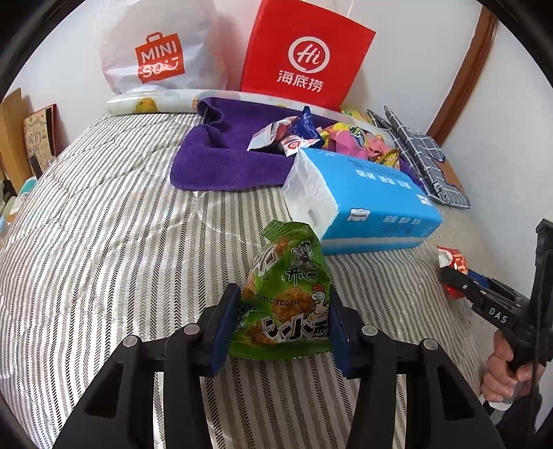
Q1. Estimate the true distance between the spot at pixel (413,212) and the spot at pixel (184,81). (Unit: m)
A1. 0.404 meters.

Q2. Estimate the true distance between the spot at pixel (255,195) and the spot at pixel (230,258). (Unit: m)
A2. 0.078 meters.

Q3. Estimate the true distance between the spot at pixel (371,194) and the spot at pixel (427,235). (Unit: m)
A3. 0.115 meters.

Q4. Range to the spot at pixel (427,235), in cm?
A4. 20.0 centimeters.

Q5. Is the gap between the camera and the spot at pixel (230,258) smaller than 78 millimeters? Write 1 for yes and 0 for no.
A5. 0

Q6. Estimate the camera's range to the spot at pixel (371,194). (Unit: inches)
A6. 6.0 inches.

